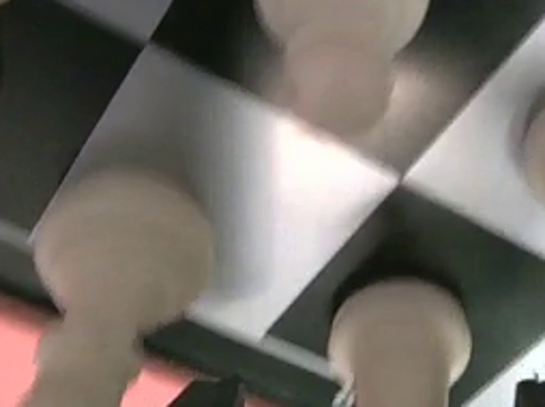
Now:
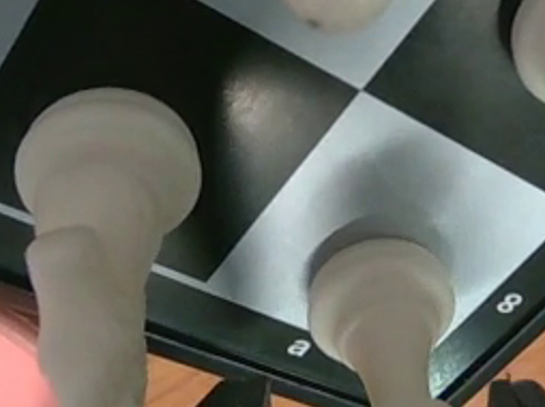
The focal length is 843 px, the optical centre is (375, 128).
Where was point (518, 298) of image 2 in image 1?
out of view
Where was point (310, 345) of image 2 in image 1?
out of view
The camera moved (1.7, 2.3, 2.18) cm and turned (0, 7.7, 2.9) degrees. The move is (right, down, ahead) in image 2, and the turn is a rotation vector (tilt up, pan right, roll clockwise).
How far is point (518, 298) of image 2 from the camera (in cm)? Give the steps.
Match in image 1: out of view, so can't triangulate
Depth ≈ 11.0 cm
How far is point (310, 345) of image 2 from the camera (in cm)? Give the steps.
Match in image 1: out of view, so can't triangulate
Depth ≈ 10.9 cm
